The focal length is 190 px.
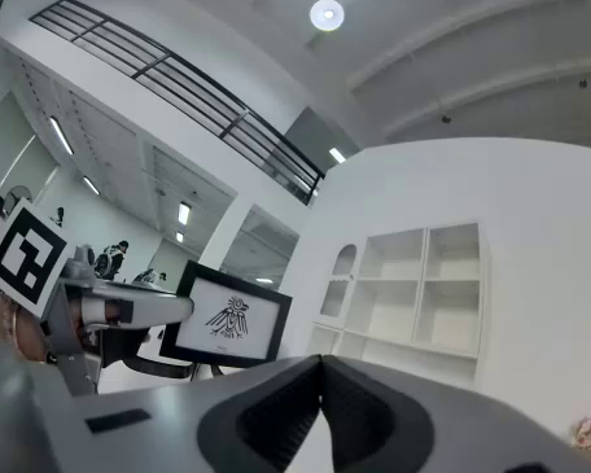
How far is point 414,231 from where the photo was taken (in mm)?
989

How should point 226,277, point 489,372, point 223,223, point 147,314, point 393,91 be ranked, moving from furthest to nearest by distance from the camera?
point 393,91, point 223,223, point 489,372, point 226,277, point 147,314

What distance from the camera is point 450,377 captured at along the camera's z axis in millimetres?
597

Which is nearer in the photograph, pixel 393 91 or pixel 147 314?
pixel 147 314

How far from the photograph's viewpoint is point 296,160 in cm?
325.2

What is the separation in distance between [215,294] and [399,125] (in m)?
5.118

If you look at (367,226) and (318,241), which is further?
(318,241)

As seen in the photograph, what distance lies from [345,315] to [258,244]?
318.0 centimetres

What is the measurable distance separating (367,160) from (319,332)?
2252 millimetres

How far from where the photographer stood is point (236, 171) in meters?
2.363

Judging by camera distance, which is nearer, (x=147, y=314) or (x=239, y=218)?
(x=147, y=314)

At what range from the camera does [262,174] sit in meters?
2.560

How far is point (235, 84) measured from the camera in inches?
114.57

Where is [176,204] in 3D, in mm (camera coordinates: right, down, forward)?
(-2532, -716, 3954)

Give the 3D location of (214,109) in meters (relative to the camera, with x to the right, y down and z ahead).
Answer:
(-1.183, -1.807, 2.523)

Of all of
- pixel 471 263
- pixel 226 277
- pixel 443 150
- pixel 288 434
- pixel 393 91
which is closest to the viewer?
pixel 288 434

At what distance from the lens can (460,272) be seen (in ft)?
2.725

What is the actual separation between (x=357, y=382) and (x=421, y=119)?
5115mm

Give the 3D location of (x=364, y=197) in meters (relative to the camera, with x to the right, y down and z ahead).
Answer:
(0.732, -0.427, 1.997)

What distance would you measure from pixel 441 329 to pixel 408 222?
2.746ft

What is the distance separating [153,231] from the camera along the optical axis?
6123 mm

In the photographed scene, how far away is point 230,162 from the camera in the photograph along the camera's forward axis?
234.1 cm

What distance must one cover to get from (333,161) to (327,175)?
4.348 feet
